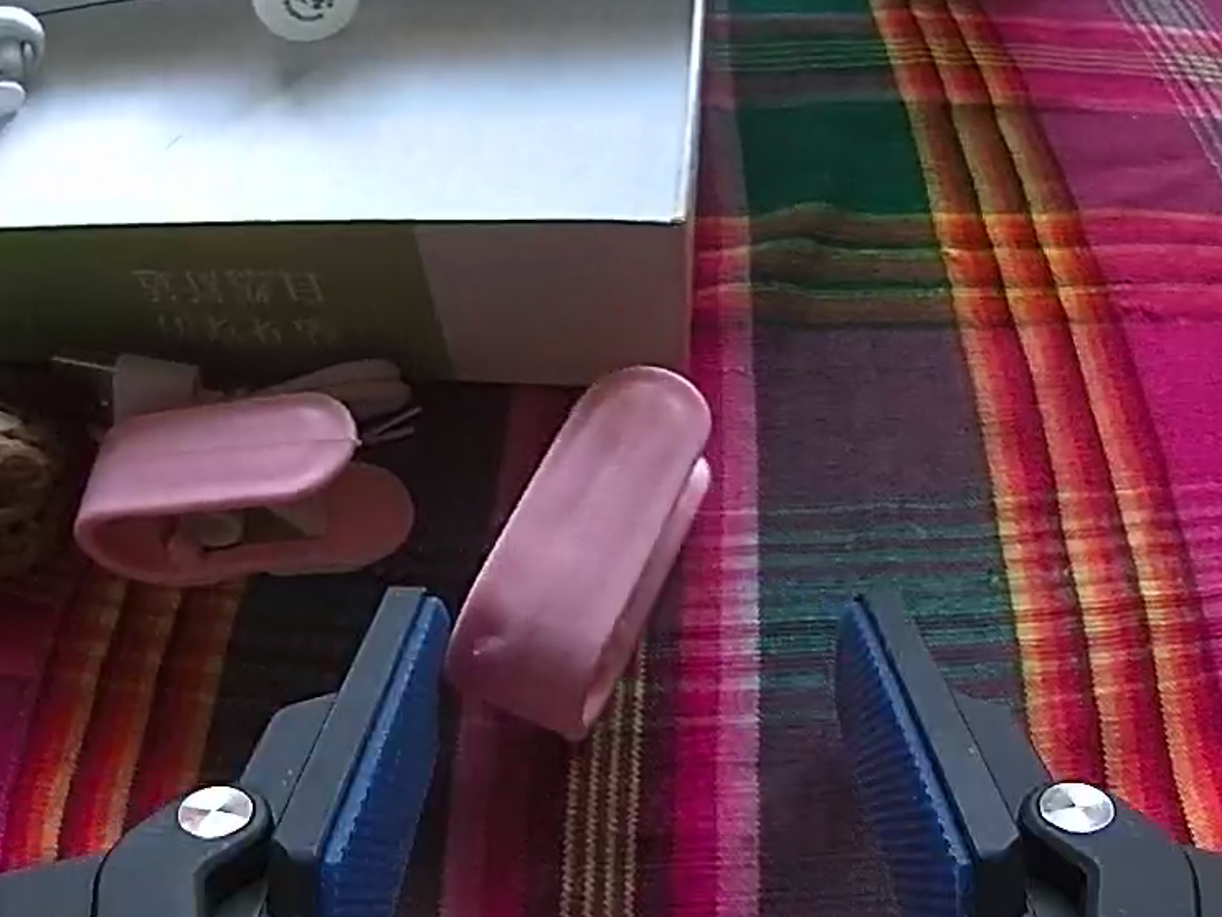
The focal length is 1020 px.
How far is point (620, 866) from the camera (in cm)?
11.4
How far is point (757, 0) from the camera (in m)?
0.242
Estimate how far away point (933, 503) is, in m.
0.146
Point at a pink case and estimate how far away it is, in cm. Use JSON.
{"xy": [554, 618], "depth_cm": 11.6}
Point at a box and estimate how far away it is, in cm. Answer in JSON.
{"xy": [461, 185], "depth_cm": 19.6}
